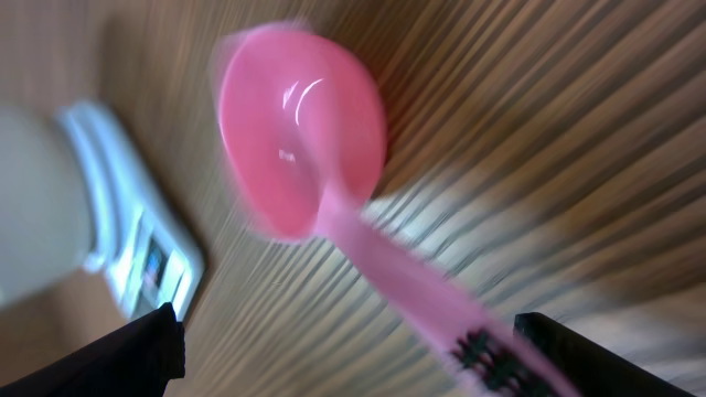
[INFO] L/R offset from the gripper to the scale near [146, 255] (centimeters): left 15.6
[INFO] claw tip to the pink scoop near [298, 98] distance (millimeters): 81
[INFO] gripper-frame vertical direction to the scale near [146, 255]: down
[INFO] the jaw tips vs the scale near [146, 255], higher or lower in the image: lower
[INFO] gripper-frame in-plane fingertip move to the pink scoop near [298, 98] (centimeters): left 1.9, up 5.0
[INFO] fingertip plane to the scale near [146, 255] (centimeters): 15.6
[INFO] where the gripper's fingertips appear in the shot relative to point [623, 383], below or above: above
